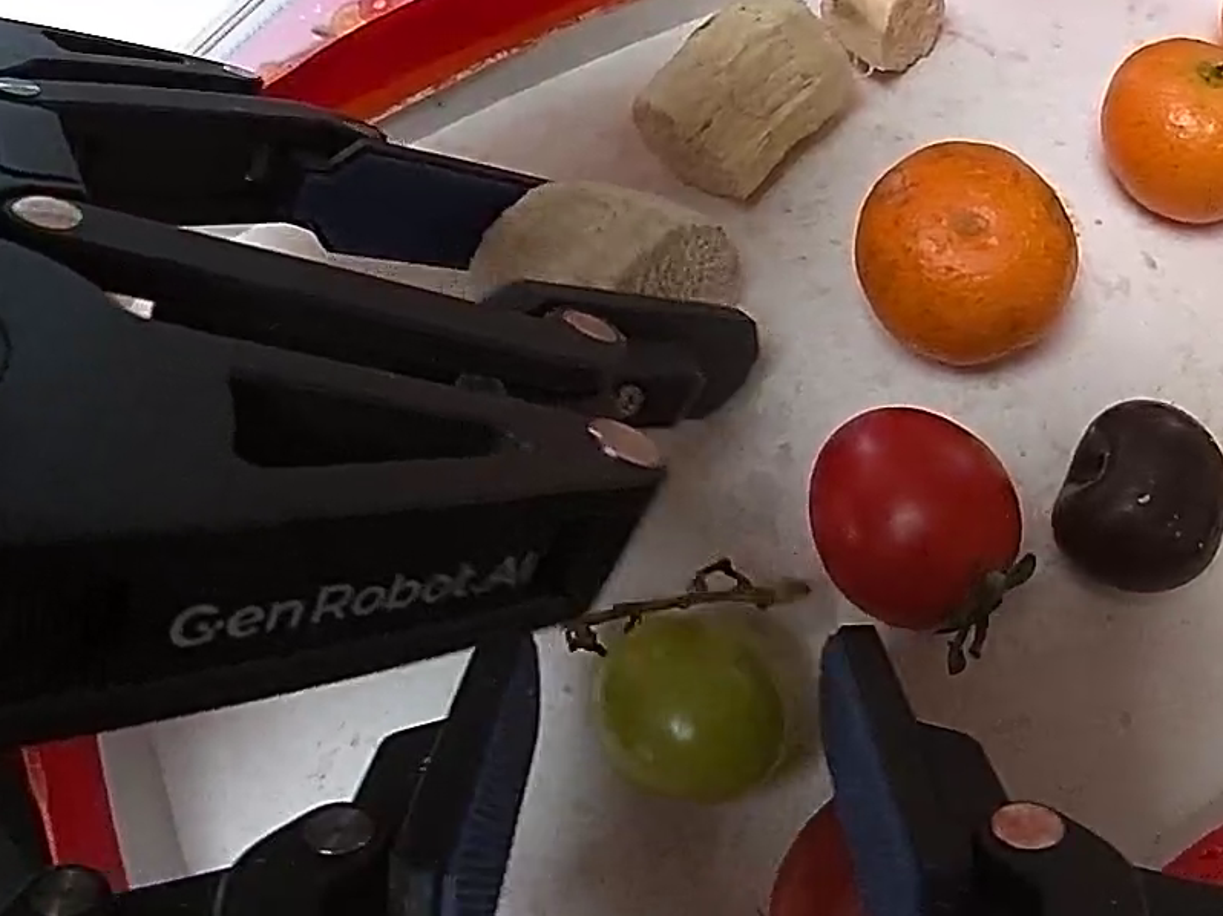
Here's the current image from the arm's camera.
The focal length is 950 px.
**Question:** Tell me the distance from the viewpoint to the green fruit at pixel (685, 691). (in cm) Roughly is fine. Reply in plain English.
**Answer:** Relative to the camera, the green fruit at pixel (685, 691) sits at a depth of 12 centimeters.

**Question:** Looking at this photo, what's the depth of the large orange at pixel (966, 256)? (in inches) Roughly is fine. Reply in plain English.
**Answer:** Along the camera's viewing axis, the large orange at pixel (966, 256) is 5 inches out.

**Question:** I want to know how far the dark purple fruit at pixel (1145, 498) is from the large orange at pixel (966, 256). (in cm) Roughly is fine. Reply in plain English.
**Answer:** The dark purple fruit at pixel (1145, 498) and the large orange at pixel (966, 256) are 4 centimeters apart.

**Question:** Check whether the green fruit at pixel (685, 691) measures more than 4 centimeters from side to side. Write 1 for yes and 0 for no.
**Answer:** 0

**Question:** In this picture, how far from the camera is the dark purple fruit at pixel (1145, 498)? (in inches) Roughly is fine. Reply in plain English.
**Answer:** The estimated depth of the dark purple fruit at pixel (1145, 498) from the camera is 5 inches.

